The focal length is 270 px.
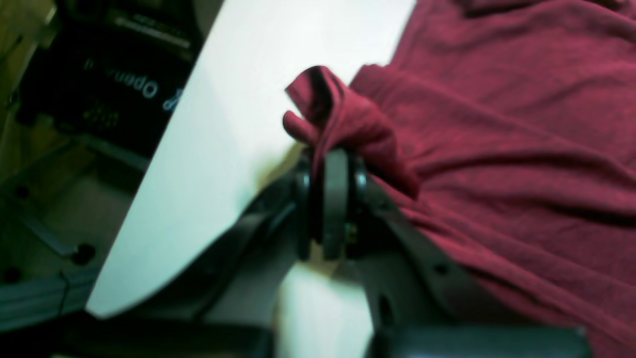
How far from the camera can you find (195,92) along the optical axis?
214 mm

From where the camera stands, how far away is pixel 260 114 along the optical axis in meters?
0.20

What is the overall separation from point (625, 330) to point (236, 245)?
0.23m

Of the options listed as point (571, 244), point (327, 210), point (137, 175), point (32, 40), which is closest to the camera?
point (327, 210)

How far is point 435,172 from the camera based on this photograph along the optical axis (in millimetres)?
178

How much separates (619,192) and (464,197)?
0.09 m

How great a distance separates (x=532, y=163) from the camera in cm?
17.1

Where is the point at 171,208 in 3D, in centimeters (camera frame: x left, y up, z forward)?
(11.4, -2.0, 20.1)

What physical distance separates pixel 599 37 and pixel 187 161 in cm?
30.5

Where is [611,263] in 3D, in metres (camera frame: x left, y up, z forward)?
(-0.173, -0.049, 0.158)

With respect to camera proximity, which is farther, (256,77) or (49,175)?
(49,175)

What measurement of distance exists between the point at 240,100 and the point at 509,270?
0.21m

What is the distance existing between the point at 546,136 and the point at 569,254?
0.07 m

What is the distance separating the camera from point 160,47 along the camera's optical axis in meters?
0.70

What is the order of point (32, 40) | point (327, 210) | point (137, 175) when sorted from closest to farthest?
point (327, 210) → point (32, 40) → point (137, 175)

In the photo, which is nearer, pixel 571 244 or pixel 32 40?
pixel 571 244

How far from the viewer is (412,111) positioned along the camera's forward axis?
0.18 metres

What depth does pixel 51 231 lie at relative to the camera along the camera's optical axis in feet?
3.44

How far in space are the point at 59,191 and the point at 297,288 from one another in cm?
138.4

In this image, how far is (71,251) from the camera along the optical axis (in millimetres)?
984

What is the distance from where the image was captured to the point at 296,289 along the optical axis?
0.18 meters

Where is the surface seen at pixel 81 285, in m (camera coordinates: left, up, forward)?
(0.422, -0.180, 0.463)

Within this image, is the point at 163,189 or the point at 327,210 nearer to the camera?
the point at 327,210
